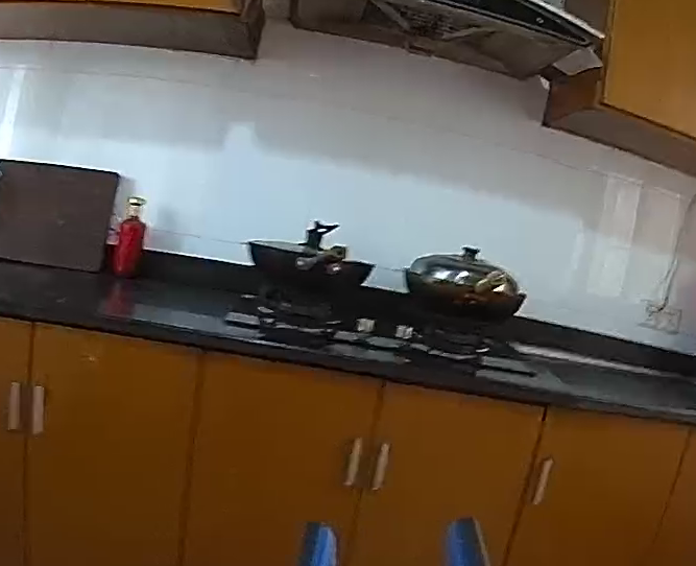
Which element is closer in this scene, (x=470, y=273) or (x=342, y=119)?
(x=470, y=273)

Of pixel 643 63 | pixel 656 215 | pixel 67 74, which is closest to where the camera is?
pixel 643 63

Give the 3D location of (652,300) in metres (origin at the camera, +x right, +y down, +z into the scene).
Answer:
(1.021, 0.033, 1.994)

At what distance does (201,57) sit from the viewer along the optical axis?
1.837 metres

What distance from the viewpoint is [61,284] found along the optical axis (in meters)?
1.518

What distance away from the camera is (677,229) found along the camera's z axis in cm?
198.6

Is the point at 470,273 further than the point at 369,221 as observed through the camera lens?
No

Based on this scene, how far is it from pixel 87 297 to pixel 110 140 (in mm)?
626

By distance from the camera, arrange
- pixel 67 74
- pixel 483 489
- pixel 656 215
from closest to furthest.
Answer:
pixel 483 489 < pixel 67 74 < pixel 656 215

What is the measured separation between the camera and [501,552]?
1403mm

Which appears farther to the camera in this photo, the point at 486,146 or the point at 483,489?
the point at 486,146

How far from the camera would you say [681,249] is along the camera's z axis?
1.991m

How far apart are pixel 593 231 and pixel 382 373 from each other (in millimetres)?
1013

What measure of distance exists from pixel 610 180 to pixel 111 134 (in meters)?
1.569

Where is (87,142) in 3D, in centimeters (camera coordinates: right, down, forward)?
(-79.2, -44.8, 182.2)

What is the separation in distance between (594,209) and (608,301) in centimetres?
30.5

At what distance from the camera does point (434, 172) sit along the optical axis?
1.909 meters

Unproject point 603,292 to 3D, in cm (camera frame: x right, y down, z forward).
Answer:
(82.7, 1.5, 197.6)

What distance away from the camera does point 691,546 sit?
1.446 meters

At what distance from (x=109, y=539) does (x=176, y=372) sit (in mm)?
439

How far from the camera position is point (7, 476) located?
128.7 centimetres

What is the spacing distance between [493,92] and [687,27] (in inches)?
25.04

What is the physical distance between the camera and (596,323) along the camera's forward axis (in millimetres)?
1980
